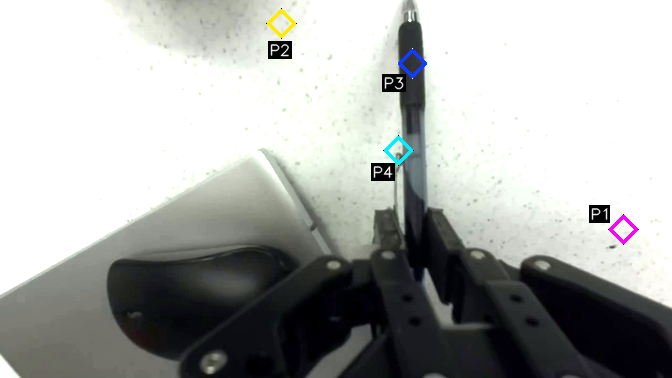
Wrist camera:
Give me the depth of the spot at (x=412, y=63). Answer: It's 176 millimetres away.
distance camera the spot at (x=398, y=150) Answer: 210 millimetres, roughly.
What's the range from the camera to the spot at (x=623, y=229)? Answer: The depth is 210 millimetres.
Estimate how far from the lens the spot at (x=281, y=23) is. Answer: 198 millimetres or so.
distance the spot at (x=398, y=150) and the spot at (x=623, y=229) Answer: My estimate is 130 millimetres.
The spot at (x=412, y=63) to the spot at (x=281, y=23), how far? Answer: approx 73 millimetres
